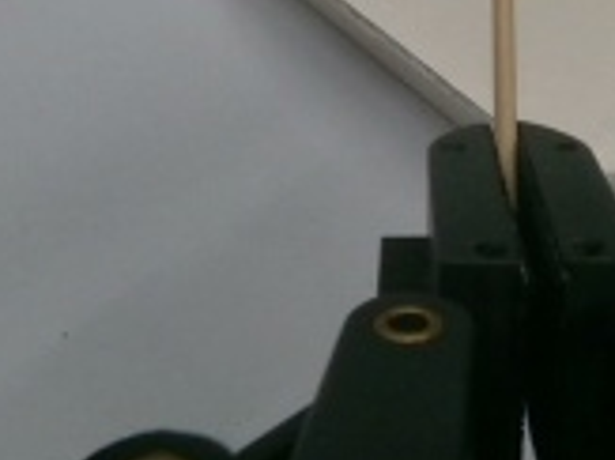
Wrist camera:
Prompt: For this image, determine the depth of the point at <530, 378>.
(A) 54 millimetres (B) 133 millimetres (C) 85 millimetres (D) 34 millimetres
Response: (C)

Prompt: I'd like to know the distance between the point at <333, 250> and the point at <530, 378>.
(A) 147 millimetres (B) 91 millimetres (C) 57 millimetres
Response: (B)

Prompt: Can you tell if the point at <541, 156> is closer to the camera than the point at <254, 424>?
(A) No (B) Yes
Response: (B)

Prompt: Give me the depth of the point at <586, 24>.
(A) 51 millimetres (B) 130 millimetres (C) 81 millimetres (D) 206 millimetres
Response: (D)

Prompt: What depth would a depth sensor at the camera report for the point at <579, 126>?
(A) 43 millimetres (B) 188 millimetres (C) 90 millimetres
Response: (B)

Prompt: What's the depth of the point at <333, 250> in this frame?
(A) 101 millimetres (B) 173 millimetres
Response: (B)

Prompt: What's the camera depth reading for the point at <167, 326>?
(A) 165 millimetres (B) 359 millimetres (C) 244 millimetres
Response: (A)

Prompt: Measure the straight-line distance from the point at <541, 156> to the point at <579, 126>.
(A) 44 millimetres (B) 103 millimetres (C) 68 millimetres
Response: (B)

